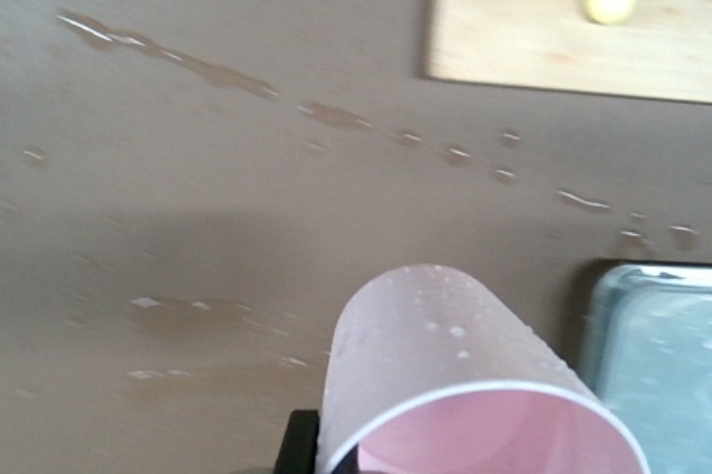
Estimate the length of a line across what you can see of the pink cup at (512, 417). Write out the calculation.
True size ≈ 8.1 cm
Edge pixels: (328, 370), (640, 450)
Size in the image = √((640 - 328)² + (450 - 370)²) = 322 px
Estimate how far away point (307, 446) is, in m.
0.142
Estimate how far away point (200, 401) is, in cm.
36.7
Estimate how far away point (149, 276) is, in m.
0.342
